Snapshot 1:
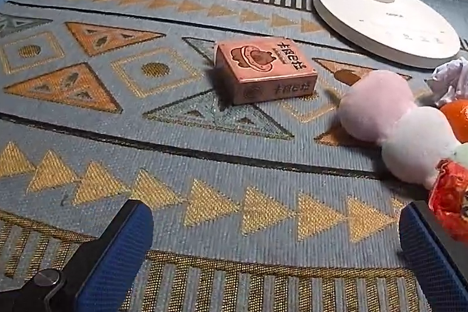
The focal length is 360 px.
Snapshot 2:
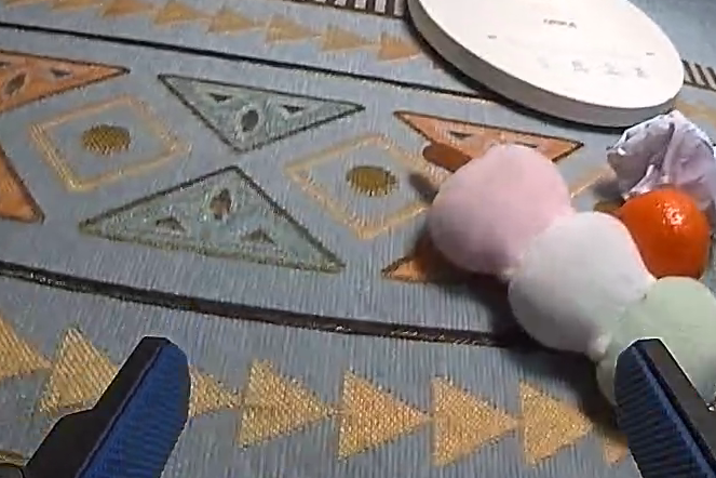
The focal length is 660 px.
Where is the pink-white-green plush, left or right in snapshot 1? right
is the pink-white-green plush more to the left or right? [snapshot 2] right
